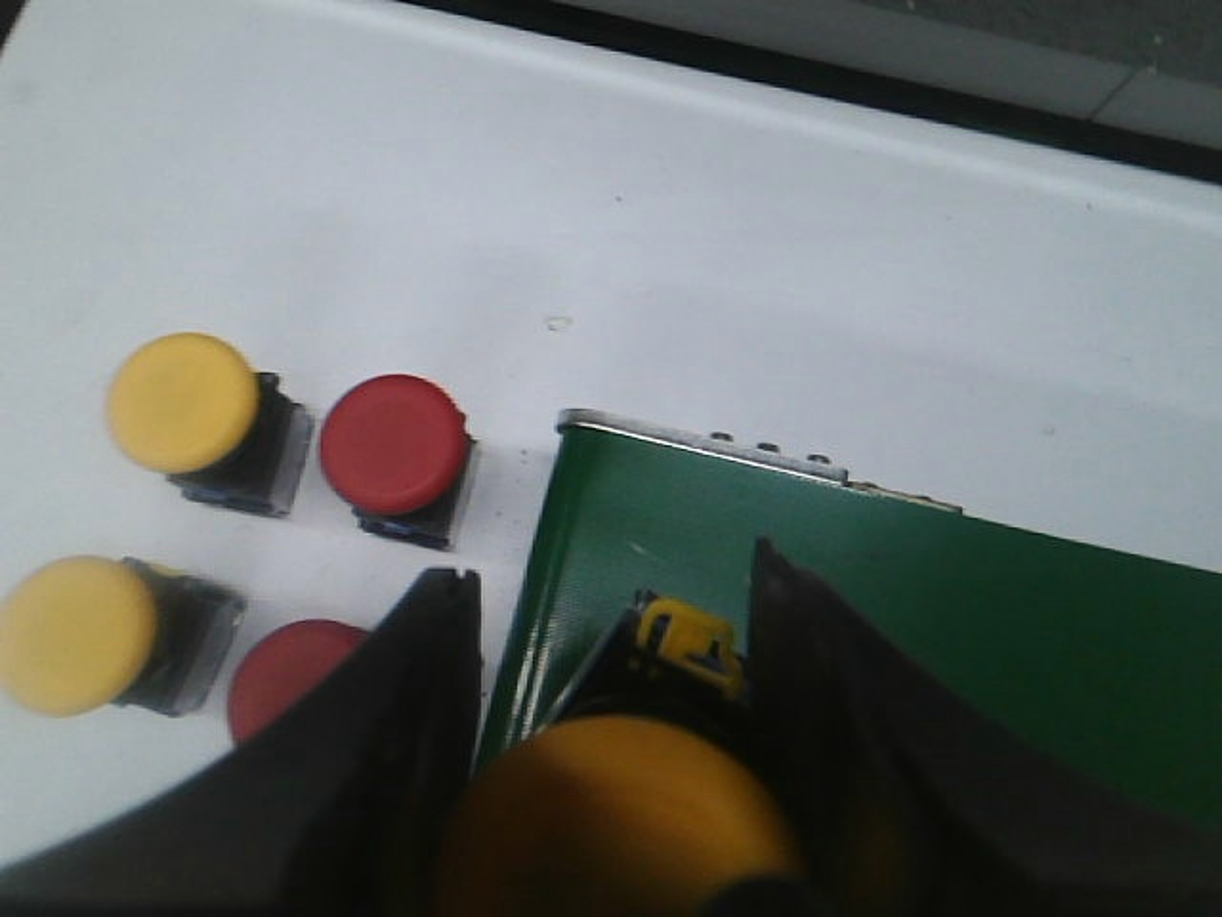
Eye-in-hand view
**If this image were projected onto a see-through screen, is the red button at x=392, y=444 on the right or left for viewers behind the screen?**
Right

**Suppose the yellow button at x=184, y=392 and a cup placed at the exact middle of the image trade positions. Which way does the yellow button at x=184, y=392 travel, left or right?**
Right

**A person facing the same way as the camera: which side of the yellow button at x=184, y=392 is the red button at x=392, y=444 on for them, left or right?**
Right

